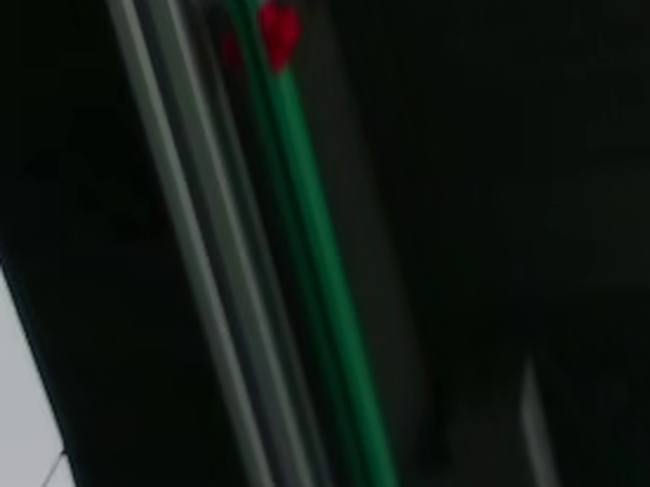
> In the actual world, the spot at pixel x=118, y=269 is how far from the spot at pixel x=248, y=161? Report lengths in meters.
0.304 m
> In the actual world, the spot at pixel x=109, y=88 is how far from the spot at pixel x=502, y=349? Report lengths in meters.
0.947 m
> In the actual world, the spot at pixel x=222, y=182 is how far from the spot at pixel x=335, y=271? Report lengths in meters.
0.270 m
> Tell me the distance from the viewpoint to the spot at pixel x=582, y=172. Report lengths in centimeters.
256.2 cm
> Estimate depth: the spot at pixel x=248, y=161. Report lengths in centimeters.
219.7 cm
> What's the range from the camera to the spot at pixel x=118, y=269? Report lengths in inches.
91.4 in
